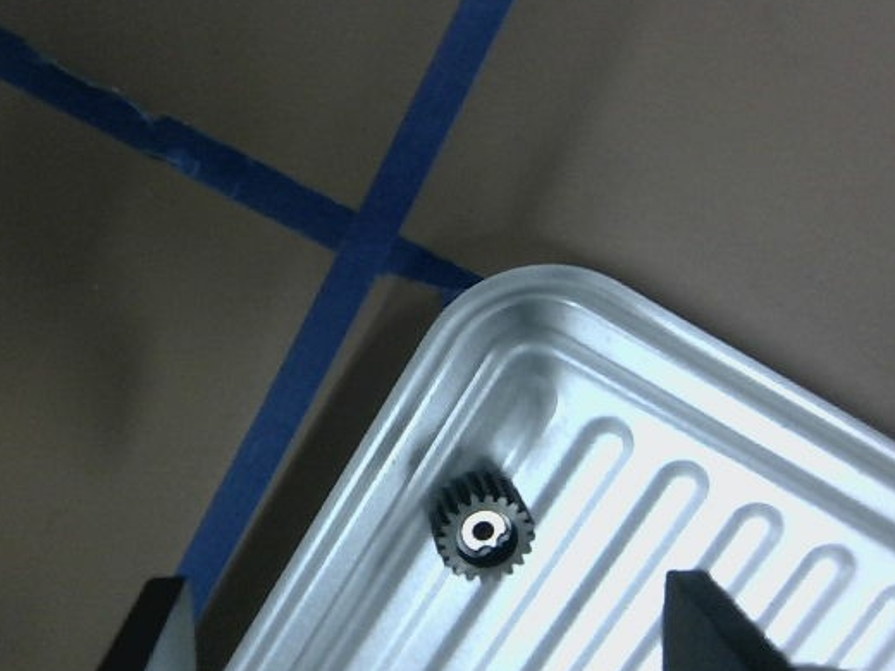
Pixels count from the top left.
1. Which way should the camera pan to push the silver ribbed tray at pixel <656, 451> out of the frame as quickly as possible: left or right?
Left.
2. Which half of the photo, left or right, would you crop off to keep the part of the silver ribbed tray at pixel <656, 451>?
Left.
